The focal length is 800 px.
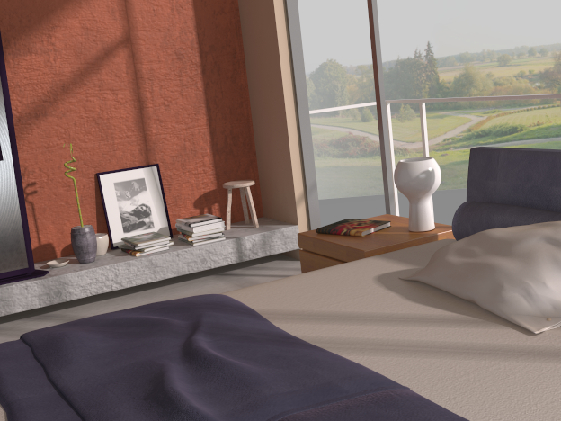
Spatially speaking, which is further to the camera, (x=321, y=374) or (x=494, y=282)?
(x=494, y=282)

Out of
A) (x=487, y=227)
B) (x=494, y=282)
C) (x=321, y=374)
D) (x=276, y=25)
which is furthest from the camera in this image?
(x=276, y=25)

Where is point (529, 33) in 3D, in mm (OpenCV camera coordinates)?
(6624, -4706, 21133)

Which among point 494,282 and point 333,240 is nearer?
point 494,282

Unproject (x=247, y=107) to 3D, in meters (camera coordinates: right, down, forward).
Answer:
(-0.25, -0.80, 6.20)

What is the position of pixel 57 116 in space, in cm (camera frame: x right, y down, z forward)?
(-153, -65, 556)

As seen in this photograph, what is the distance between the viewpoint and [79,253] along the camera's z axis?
5325mm

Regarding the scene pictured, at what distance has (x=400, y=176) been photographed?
12.2ft

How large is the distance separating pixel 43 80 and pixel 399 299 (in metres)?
3.62

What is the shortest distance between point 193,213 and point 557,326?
4090mm

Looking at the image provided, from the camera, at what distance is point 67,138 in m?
5.60

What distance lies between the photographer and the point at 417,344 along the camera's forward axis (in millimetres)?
2278

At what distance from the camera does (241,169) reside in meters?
6.23

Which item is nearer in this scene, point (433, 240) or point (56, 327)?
point (56, 327)

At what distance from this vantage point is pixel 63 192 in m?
5.62

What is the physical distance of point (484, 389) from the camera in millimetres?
1917

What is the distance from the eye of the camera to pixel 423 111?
5719mm

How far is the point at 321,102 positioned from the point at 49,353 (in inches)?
809

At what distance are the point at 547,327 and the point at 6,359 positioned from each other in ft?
5.45

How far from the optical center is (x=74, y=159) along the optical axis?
527 cm

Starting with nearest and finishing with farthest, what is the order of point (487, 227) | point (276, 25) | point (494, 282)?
1. point (494, 282)
2. point (487, 227)
3. point (276, 25)

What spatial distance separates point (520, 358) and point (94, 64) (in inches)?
169

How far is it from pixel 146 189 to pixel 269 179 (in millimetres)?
944
